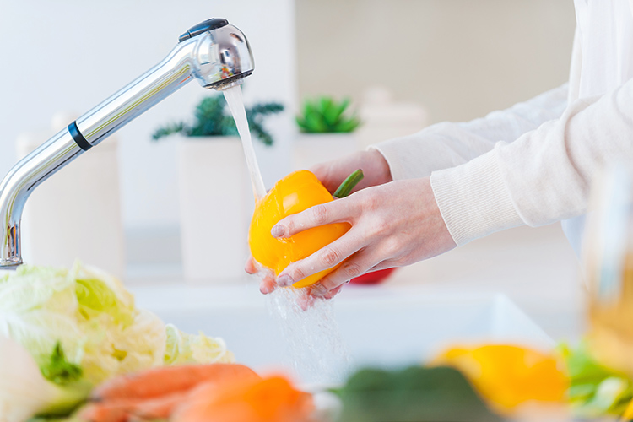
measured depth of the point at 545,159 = 36.5 in.
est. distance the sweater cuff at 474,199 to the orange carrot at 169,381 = 16.3 in.
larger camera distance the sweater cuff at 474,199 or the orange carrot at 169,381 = The sweater cuff.
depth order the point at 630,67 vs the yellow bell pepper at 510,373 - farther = The point at 630,67.
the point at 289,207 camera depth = 41.2 in.
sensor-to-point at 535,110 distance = 51.4 in.
